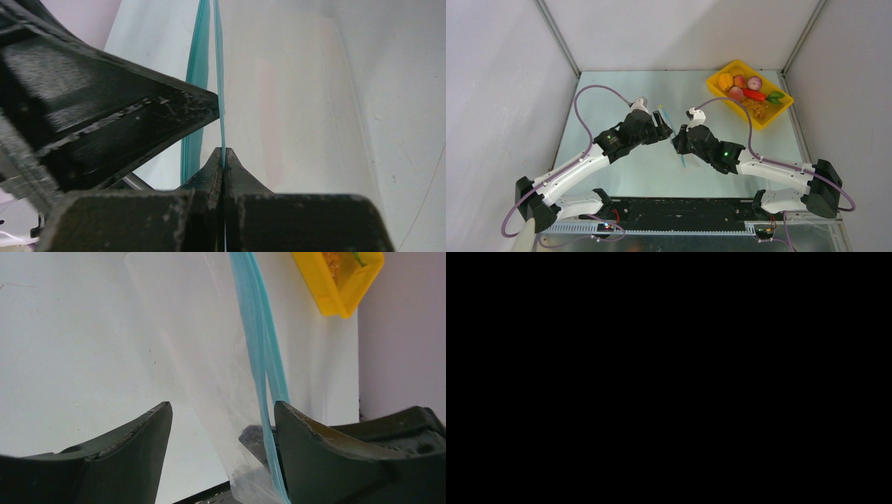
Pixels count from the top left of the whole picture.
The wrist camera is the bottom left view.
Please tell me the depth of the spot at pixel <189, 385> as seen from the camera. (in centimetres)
Roughly 35.6 cm.
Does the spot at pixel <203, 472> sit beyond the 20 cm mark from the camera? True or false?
True.
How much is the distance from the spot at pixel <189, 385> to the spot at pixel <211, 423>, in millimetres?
Roughly 76 mm.
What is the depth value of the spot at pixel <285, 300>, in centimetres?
Roughly 46.8 cm.
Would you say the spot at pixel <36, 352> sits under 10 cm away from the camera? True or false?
False.
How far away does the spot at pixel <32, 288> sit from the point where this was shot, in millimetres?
Roughly 245 mm.
